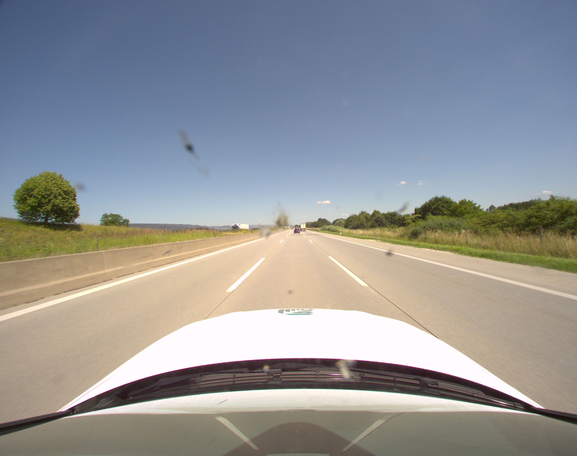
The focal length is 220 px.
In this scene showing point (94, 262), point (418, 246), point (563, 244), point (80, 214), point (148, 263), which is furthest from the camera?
point (80, 214)

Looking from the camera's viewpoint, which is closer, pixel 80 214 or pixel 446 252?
pixel 446 252

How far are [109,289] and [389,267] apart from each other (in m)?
8.80

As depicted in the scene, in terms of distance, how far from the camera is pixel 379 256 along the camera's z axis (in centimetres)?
1126

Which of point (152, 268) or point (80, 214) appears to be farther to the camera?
point (80, 214)

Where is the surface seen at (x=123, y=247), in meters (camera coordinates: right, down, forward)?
(-6.22, 0.74, 7.93)

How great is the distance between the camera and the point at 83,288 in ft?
18.8

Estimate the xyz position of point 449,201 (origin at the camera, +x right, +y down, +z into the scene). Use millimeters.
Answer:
(40662, -6544, 55903)

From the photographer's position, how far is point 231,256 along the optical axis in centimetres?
1208

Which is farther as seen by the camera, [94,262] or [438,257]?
[438,257]

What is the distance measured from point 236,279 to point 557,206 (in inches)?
894

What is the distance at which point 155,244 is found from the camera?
965cm

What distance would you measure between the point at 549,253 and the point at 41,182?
51.3 m

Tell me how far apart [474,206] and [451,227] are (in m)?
36.7

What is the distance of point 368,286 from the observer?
219 inches

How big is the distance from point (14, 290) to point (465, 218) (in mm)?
33990

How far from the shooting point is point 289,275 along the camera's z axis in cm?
694

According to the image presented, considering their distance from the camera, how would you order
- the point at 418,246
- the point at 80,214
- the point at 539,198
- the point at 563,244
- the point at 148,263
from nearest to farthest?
the point at 148,263, the point at 563,244, the point at 418,246, the point at 539,198, the point at 80,214

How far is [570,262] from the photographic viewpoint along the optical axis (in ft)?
27.8

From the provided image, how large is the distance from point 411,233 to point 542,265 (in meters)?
17.0

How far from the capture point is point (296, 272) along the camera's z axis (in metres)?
7.49

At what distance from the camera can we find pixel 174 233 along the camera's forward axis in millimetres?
11720

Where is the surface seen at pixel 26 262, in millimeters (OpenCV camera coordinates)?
(-5974, 794, 4849)
